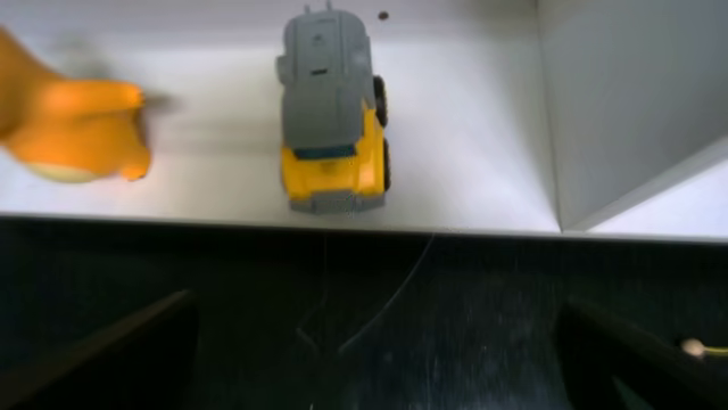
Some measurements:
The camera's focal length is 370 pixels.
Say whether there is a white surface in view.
Yes, there is a white surface in view.
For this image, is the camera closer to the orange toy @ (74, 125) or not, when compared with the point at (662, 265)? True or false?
true
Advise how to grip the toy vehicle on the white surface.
Grip it gently by its sides.
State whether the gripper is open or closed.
The gripper is open.
